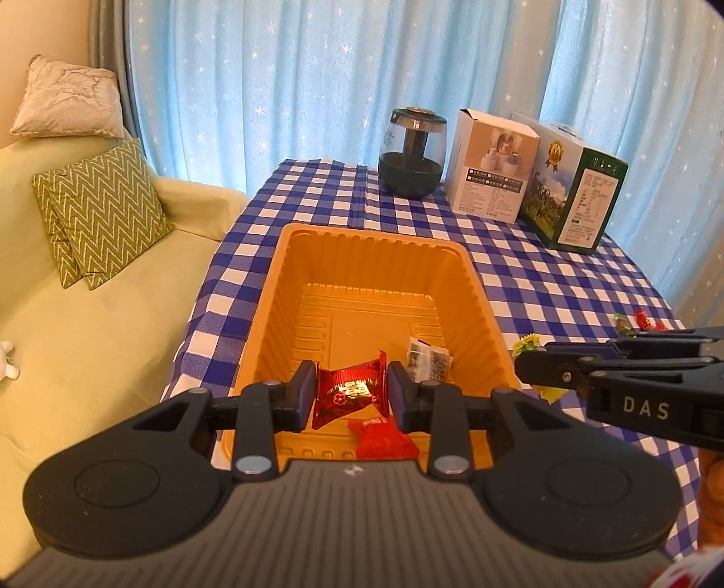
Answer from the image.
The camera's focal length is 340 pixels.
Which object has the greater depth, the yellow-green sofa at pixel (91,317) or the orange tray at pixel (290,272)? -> It would be the yellow-green sofa.
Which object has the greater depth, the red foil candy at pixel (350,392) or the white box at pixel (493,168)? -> It would be the white box.
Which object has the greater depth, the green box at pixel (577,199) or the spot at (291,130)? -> It would be the spot at (291,130).
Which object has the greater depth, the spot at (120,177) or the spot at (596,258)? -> It would be the spot at (120,177).
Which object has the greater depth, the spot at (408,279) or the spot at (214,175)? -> It would be the spot at (214,175).
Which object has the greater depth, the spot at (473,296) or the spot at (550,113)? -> It would be the spot at (550,113).
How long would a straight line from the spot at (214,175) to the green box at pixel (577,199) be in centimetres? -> Around 112.2 cm, point to point.
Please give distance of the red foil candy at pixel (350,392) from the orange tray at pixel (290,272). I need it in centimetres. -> 21.9 cm
